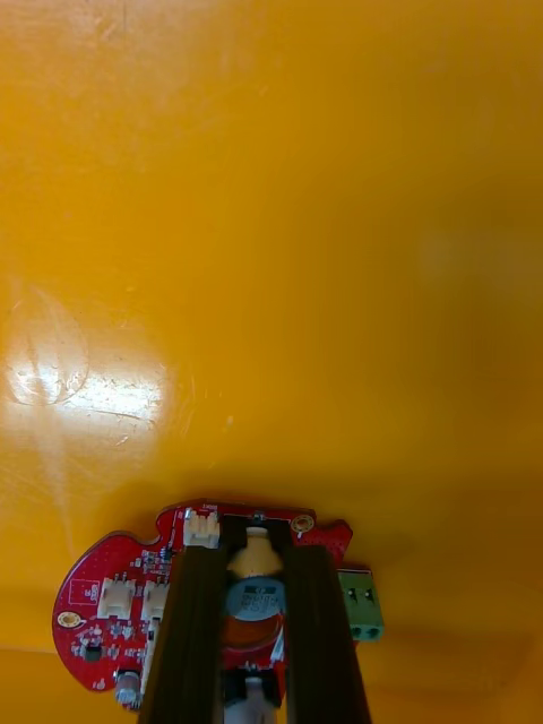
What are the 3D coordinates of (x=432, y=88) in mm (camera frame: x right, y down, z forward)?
(27, -42, 70)

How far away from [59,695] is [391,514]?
0.139m

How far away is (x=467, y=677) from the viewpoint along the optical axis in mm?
156

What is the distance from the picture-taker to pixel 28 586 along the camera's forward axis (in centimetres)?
14.2

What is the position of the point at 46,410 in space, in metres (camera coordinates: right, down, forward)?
(-0.051, 0.014, 0.106)

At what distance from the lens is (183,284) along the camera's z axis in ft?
0.289

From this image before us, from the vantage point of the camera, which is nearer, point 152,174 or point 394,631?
point 152,174

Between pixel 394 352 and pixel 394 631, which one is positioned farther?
pixel 394 631

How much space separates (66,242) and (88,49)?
0.109 feet

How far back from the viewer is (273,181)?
0.078 m

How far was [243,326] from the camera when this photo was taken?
0.092m

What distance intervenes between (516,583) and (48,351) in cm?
14.3

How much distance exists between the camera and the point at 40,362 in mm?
100

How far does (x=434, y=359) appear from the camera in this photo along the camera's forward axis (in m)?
0.094

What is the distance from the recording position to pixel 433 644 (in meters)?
0.147

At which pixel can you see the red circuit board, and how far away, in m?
[112,598], 0.113 m

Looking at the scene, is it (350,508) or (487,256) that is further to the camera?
(350,508)

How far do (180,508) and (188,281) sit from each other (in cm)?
6.2
